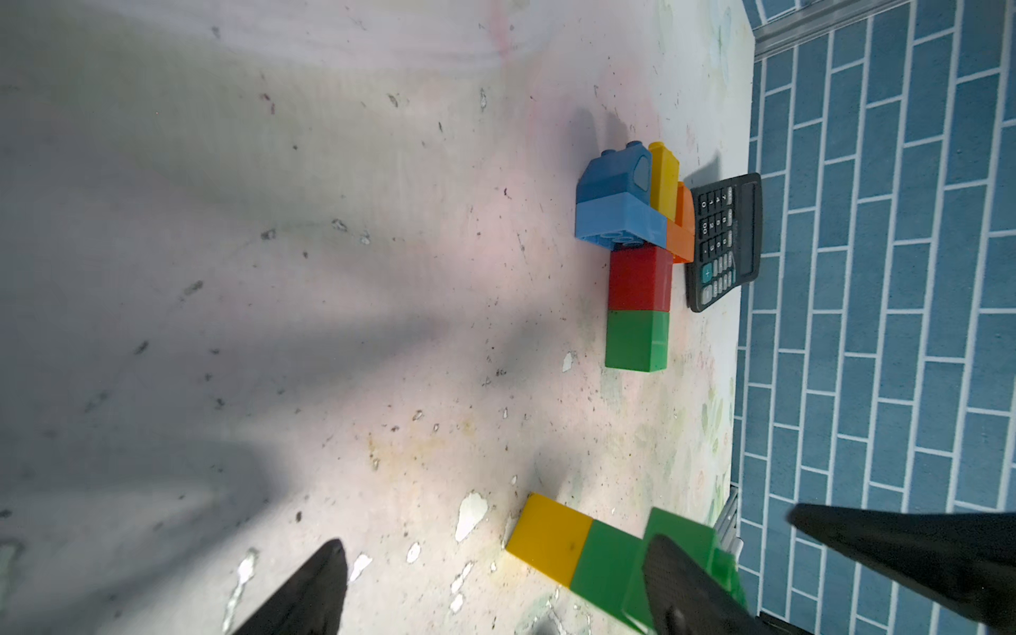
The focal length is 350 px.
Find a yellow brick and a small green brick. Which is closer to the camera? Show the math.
Yellow brick: at (552, 530), depth ~ 17.8 cm
Small green brick: at (636, 329), depth ~ 23.7 cm
Depths: 17.8 < 23.7
Closer: yellow brick
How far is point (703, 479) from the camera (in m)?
0.49
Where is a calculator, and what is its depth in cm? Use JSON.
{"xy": [728, 201], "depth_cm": 38.7}
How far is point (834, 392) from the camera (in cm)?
57.0
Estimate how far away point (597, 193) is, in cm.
20.4
